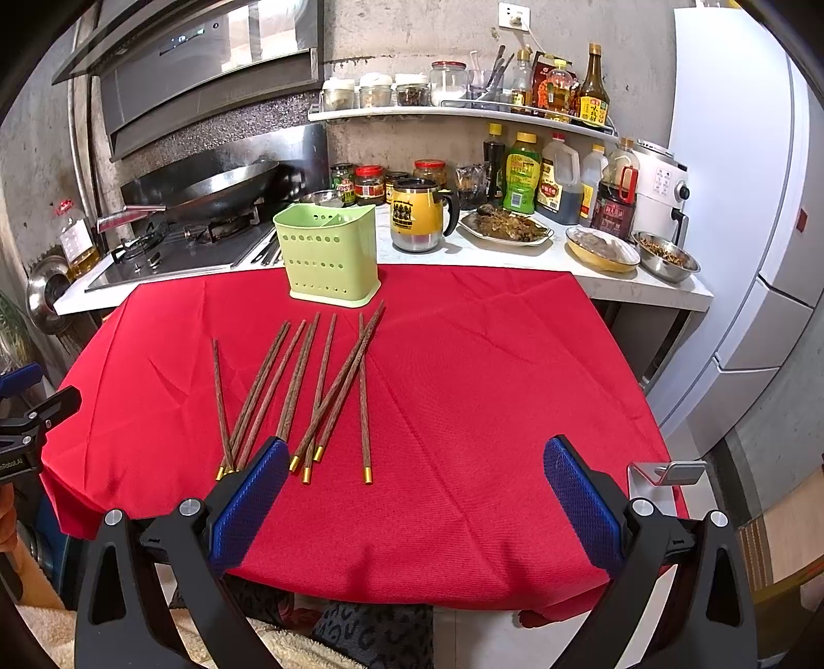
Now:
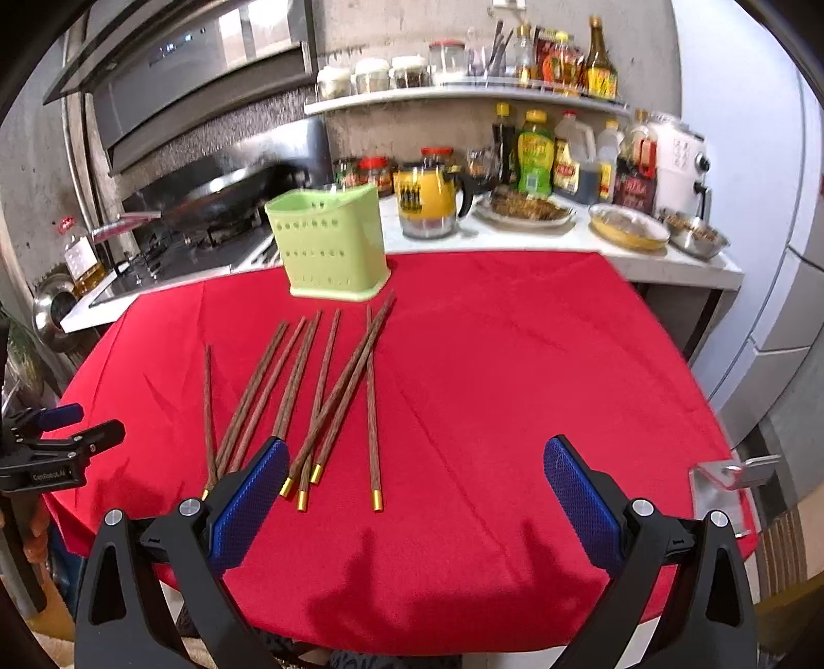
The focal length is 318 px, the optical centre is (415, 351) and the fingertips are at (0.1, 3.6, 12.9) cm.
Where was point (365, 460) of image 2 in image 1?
[358, 444]
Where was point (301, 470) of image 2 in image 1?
[306, 450]
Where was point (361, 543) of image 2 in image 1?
[354, 509]
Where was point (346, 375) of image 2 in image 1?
[343, 374]
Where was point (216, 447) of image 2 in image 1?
[229, 432]
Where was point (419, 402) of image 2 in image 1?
[404, 399]
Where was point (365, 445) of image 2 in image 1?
[358, 432]
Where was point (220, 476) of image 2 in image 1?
[234, 456]
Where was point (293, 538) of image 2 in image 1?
[297, 505]
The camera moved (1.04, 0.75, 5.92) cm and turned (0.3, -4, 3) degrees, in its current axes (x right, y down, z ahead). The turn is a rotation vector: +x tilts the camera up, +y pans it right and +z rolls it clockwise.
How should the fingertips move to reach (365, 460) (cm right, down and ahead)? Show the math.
In image 1: (358, 444)
Lens distortion: small
Without the rotation = (358, 444) rotated by (-0.3, 4, -3) degrees = (386, 447)
Disparity in x = 386 - 365 = 21 px
Pixels from centre = 386 - 415 = -29 px
Depth = (focal length · move right - pixels from centre · move ahead) / disparity = (318 · 1.04 - (-29) · 5.92) / 21 = (330.72 - (-171.68)) / 21 = 502.4 / 21 = 23.9 cm
Right of the camera ≈ -4.0 cm
Down from the camera ≈ 8.7 cm
Offset = (right, down, depth) - fingertips = (-4.0, 8.7, 23.9) - (0.1, 3.6, 12.9) = (-4.1, 5.1, 11.0) cm
Is that point where the fingertips would close? no
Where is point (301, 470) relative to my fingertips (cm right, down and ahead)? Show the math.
In image 1: (306, 450)
Lens distortion: noticeable, but triangulation still works here
Without the rotation = (306, 450) rotated by (-0.3, 4, -3) degrees = (335, 455)
Disparity in x = 335 - 301 = 34 px
Pixels from centre = 335 - 415 = -80 px
Depth = (focal length · move right - pixels from centre · move ahead) / disparity = (318 · 1.04 - (-80) · 5.92) / 34 = (330.72 - (-473.6)) / 34 = 804.32 / 34 = 23.7 cm
Right of the camera ≈ -9.4 cm
Down from the camera ≈ 9.8 cm
Offset = (right, down, depth) - fingertips = (-9.4, 9.8, 23.7) - (0.1, 3.6, 12.9) = (-9.5, 6.2, 10.8) cm
Is that point where the fingertips would close? no
